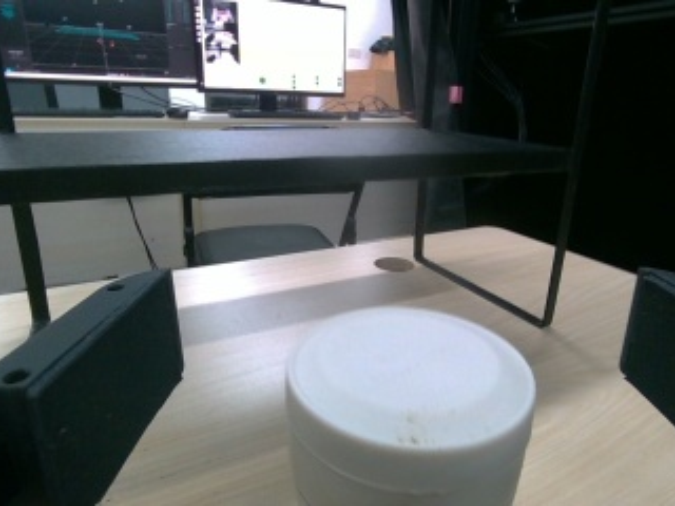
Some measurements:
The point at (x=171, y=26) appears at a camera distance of 163.5 cm.
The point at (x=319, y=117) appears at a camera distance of 179.6 cm.
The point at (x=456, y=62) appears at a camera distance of 145.1 cm.
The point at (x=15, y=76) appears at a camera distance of 146.7 cm.
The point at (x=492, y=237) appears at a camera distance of 70.0 cm.
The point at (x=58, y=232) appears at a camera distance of 125.6 cm.
